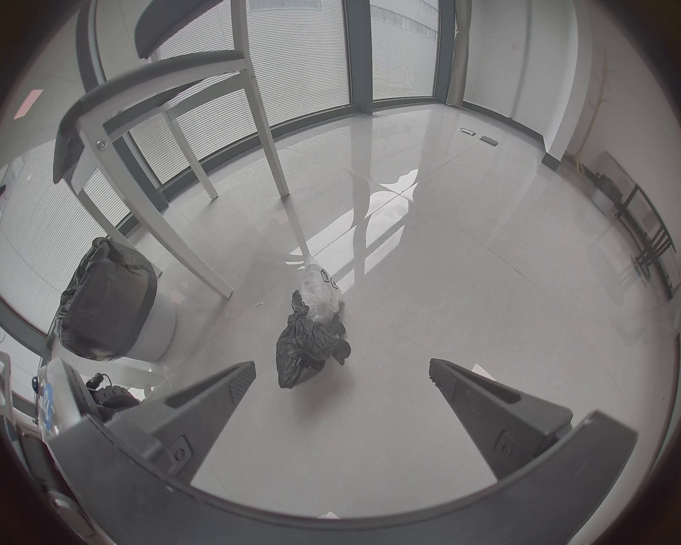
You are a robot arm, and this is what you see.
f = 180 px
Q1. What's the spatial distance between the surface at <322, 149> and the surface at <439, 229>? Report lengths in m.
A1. 0.665

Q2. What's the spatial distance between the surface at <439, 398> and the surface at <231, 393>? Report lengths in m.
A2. 0.318

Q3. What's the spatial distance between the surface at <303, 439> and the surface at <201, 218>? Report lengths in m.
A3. 0.737

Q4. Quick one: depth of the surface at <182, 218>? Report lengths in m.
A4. 0.599

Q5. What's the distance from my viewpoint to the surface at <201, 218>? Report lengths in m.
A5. 0.571

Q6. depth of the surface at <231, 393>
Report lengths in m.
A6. 0.064

